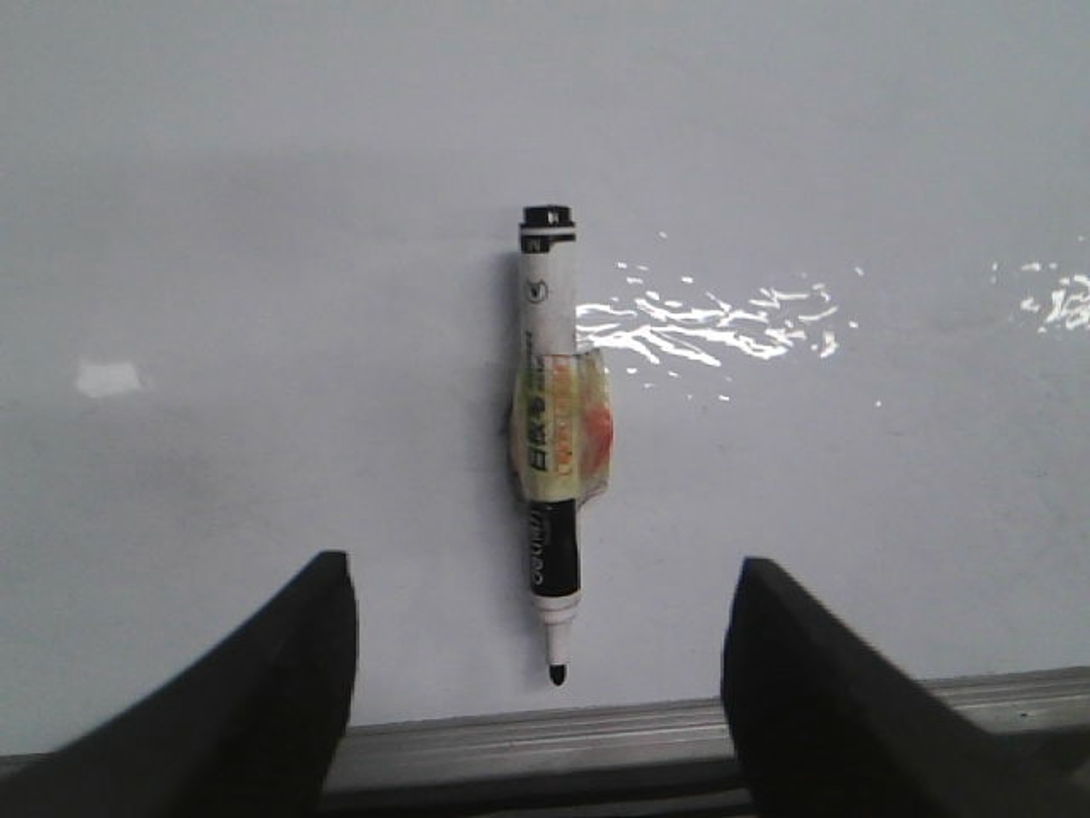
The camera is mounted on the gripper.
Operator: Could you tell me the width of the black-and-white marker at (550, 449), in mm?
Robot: roughly 14 millimetres
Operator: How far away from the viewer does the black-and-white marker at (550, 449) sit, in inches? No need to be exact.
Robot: 9 inches or so.
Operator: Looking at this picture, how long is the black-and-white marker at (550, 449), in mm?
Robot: 136 millimetres.
